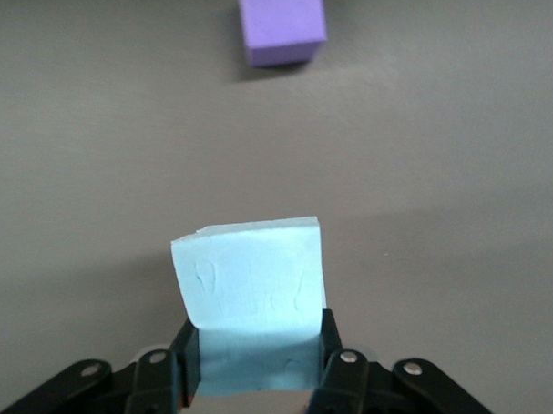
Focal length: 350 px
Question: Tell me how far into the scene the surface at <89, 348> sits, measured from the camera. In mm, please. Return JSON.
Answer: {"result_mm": 359}

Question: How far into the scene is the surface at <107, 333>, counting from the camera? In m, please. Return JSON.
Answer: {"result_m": 0.358}

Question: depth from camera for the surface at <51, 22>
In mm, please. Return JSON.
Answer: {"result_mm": 315}

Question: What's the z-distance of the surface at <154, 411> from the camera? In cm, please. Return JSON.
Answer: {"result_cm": 8.5}

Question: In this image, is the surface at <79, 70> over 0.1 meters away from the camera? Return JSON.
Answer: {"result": true}

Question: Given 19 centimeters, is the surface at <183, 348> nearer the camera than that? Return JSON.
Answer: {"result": true}

